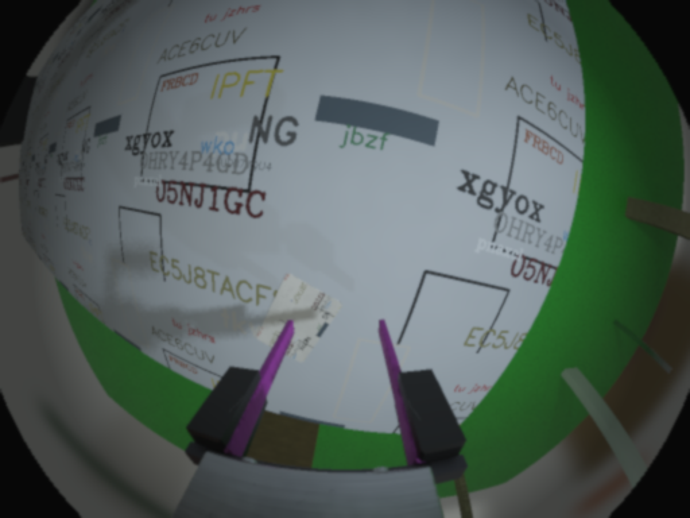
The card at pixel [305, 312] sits 0.197 meters from the camera.
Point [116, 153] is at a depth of 0.158 meters.
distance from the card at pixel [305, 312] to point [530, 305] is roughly 0.228 meters
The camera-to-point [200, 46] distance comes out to 0.122 meters.
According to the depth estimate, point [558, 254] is 0.161 meters from the camera.
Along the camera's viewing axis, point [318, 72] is 0.134 meters out.
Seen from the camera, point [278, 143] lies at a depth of 0.154 meters.
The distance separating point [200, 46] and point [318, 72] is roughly 0.139 meters.
